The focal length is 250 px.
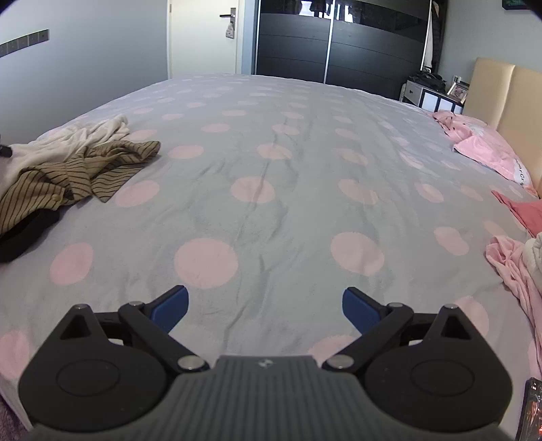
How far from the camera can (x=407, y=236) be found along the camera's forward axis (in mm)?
330

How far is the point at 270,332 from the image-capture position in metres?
0.22

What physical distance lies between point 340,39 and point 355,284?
8.052 feet

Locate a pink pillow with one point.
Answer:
(491, 152)

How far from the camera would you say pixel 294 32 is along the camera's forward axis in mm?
1878

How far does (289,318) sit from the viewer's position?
229mm

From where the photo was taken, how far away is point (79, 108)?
1399 mm

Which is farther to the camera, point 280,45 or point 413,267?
point 280,45

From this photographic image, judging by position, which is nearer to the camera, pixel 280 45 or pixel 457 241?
pixel 457 241

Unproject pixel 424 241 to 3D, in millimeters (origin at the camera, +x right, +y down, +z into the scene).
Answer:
(235, 19, 326)

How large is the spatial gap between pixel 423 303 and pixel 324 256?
0.13 m

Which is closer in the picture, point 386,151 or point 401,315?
point 401,315

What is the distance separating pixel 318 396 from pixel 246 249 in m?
0.25

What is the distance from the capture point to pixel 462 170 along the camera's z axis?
0.58 m

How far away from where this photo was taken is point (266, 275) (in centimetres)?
26.5

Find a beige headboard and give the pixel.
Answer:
[501, 91]

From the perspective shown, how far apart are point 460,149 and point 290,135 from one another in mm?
684

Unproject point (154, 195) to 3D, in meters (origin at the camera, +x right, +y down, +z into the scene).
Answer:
(-0.169, -0.050, 0.358)

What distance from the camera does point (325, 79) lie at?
82.97 inches
